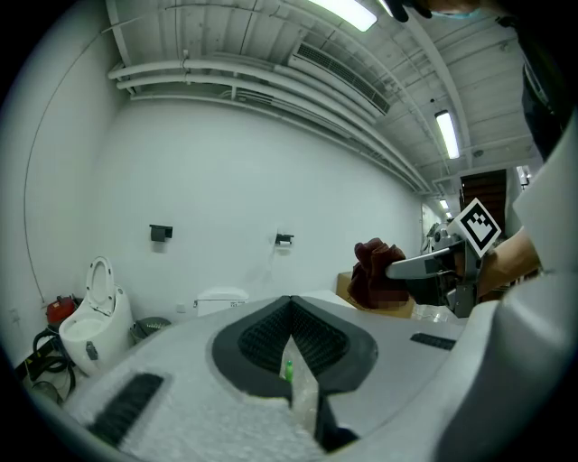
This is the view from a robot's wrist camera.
Give the depth of pixel column 325, row 136 relative to the camera. [metres] Leave out the unit.
Answer: 1.63
Which is farther away in this picture, pixel column 297, row 150 or pixel column 340, row 299?
Answer: pixel column 297, row 150
What distance separates pixel column 297, row 150 from pixel column 406, row 161? [metres] Leave out the unit.
Answer: 2.07
How far apart, point to point, are pixel column 340, row 299 and pixel column 251, row 278? [metres] Leave out the unit.
Answer: 0.94
Between pixel column 303, row 216 and pixel column 406, row 161, which is at greater depth?
Answer: pixel column 406, row 161
From the camera, how far is pixel column 186, row 118? [metres] Leave out the unit.
Answer: 1.00
2 m — is pixel column 251, row 278 closer than that to the camera?
Answer: Yes
Can you estimate how far pixel column 186, row 118 is from pixel column 303, row 216? [metres] Leave out the unit.
Answer: 1.71
